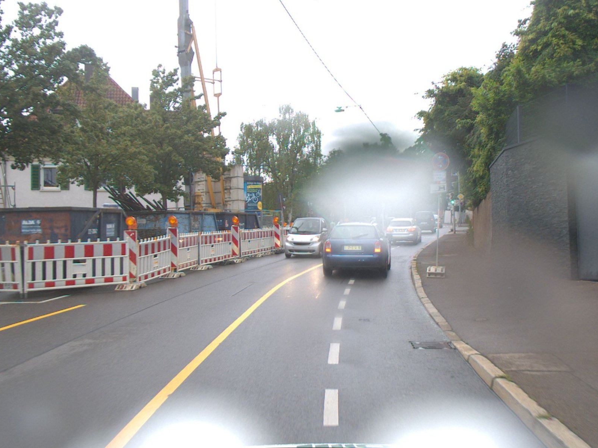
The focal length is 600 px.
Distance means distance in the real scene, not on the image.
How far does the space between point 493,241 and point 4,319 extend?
13.7 metres

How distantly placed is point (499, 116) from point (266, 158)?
134ft

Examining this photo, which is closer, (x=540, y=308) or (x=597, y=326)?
(x=597, y=326)

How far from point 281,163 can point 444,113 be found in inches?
1232

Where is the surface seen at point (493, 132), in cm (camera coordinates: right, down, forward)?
(600, -271, 1852)

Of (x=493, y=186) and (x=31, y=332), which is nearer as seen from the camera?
(x=31, y=332)

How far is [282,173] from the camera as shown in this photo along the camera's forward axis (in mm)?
54531

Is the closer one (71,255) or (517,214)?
(71,255)

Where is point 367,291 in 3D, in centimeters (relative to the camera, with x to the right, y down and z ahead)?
(148, 139, 1297)

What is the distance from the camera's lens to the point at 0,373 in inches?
238

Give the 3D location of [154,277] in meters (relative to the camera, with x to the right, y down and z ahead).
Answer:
(-3.52, 1.23, 14.77)

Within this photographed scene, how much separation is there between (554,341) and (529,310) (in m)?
2.17

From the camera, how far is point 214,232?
71.0 feet

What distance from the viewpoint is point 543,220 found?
1393 centimetres

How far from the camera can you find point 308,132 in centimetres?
5578

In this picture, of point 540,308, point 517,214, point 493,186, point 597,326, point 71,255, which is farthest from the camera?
point 493,186

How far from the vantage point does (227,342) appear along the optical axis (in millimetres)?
7534

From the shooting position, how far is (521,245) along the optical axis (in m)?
14.7

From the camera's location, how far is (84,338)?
7.87 metres

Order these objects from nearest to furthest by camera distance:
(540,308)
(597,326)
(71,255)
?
(597,326)
(540,308)
(71,255)

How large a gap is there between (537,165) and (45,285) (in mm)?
11025

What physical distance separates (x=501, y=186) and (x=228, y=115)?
1421 centimetres

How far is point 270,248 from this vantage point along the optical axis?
87.1 feet
